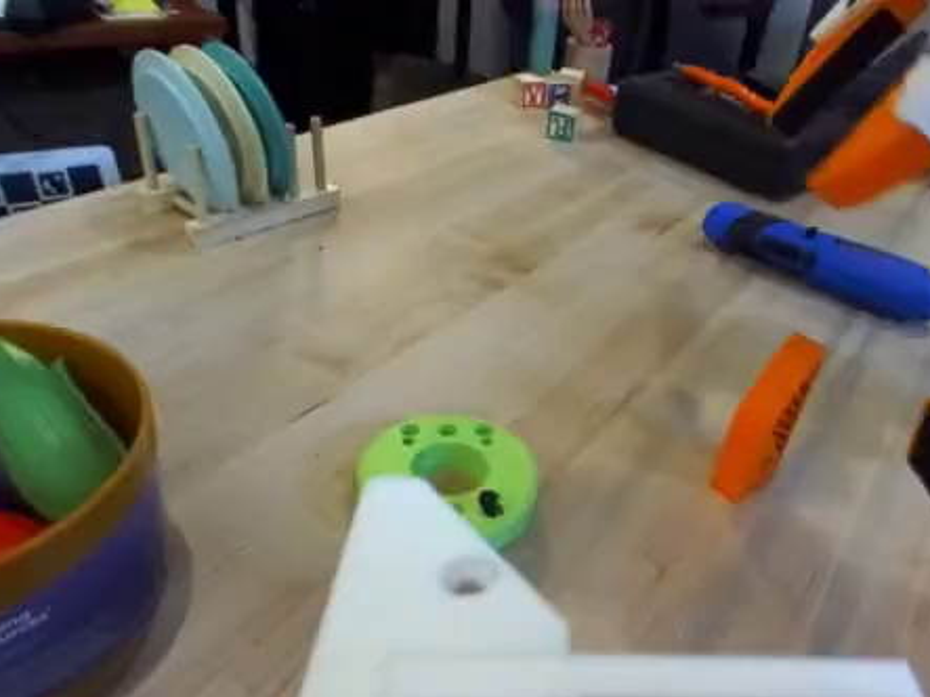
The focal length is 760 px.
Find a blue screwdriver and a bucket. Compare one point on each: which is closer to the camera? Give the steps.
Blue screwdriver: at (821, 265), depth ≈ 61.8 cm
Bucket: at (45, 609), depth ≈ 22.9 cm
Compare the depths: 22.9 < 61.8
Answer: bucket
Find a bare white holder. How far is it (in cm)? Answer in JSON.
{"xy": [433, 609], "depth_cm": 10.4}
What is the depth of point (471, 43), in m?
2.891
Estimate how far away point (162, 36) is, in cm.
133.9
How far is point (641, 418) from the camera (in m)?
0.464
